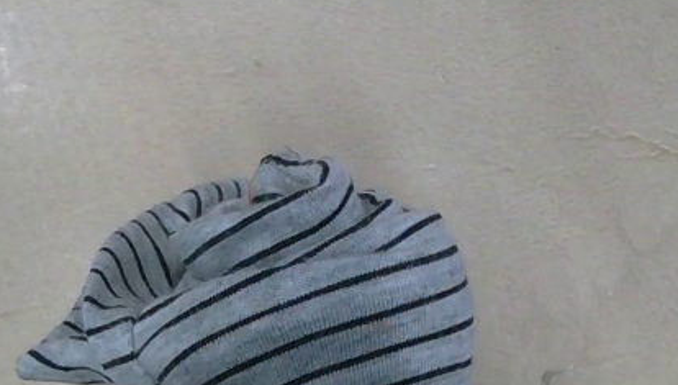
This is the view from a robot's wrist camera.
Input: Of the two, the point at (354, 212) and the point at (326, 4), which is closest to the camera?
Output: It looks like the point at (354, 212) is nearer.
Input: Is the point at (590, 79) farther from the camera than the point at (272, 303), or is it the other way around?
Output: the point at (590, 79)
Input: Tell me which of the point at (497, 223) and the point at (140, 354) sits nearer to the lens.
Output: It looks like the point at (140, 354) is nearer.
